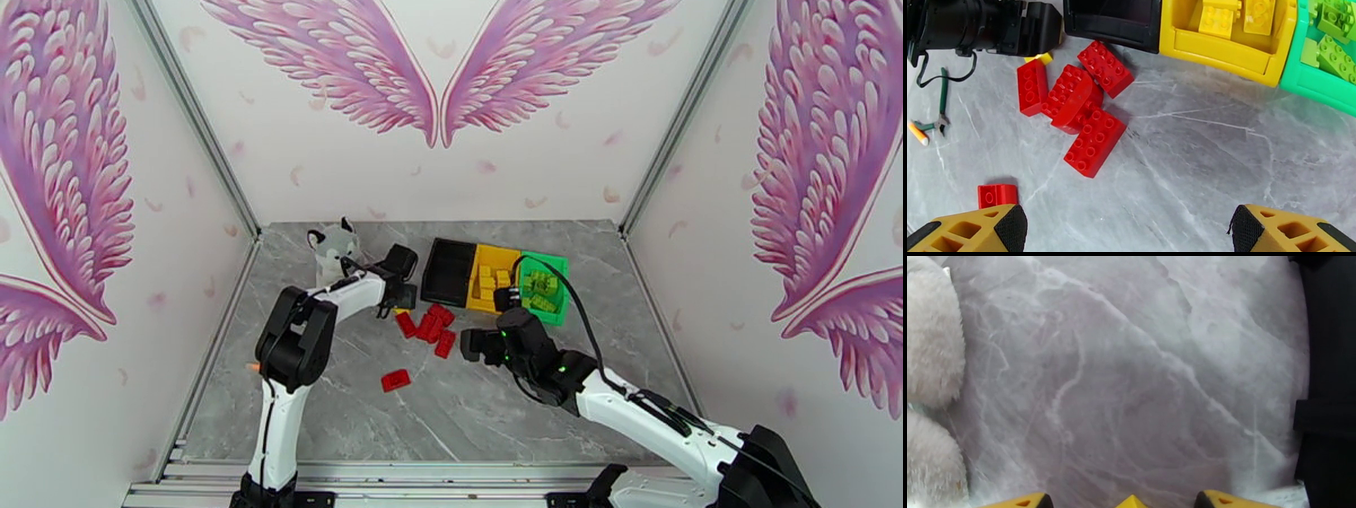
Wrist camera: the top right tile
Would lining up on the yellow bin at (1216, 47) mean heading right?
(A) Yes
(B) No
(A)
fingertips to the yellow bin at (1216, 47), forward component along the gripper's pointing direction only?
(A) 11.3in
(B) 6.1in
(B)
